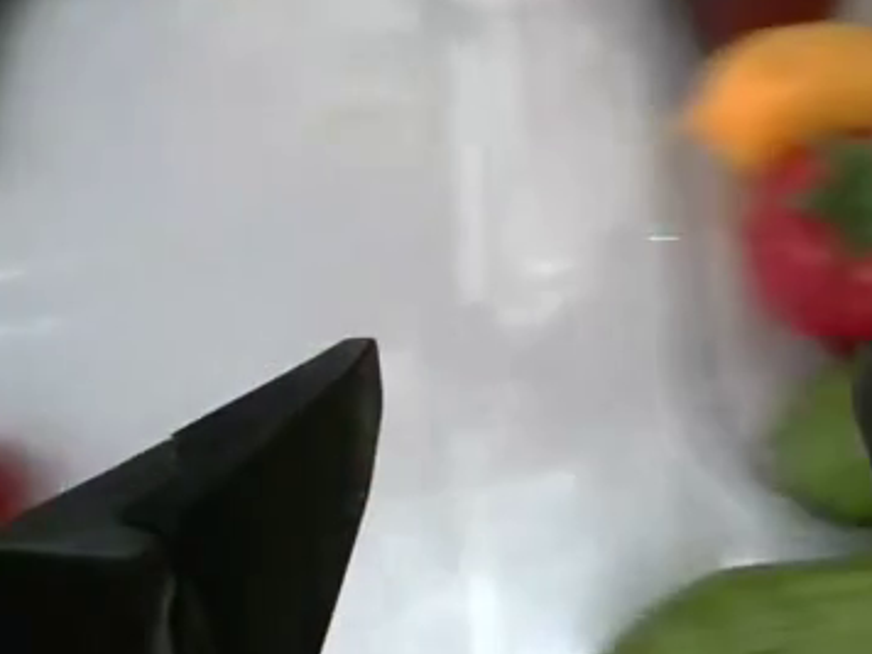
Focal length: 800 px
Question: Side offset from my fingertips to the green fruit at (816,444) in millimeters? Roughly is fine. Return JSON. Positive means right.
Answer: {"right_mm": 61}

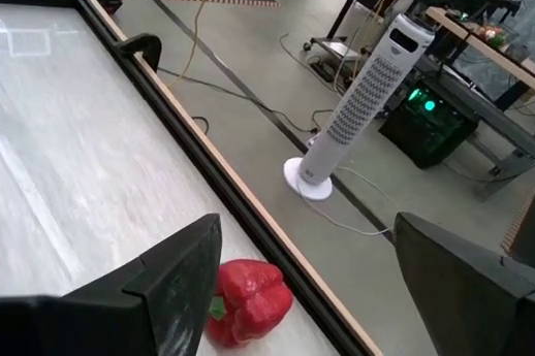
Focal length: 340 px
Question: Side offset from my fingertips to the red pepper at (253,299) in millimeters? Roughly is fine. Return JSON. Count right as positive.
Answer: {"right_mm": -31}

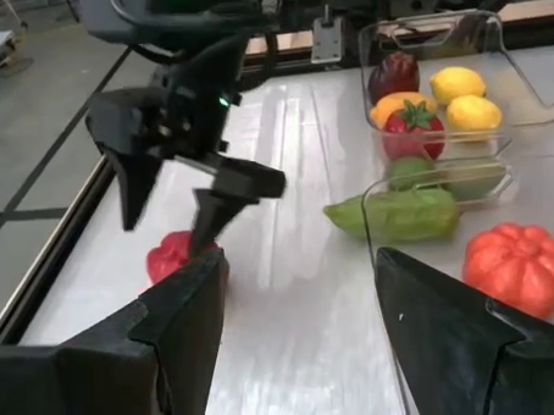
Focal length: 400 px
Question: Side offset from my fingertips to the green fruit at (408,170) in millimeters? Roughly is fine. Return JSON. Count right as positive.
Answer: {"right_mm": 134}

